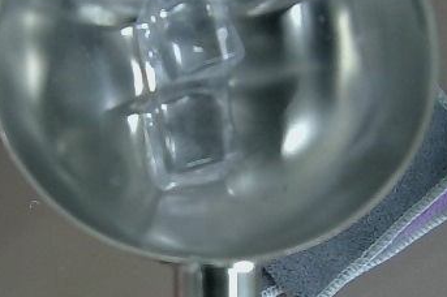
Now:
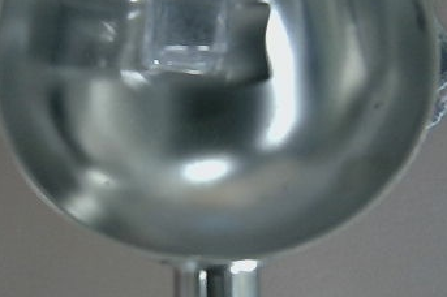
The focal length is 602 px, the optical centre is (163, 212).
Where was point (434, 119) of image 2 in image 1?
out of view
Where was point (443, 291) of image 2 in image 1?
out of view
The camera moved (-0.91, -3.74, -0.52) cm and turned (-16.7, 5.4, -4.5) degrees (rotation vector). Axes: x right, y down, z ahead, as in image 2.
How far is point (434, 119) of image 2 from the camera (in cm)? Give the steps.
Match in image 1: out of view, so can't triangulate
Estimated depth: about 30.5 cm
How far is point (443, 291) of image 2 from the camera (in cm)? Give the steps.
Match in image 1: out of view, so can't triangulate
Estimated depth: about 35.0 cm
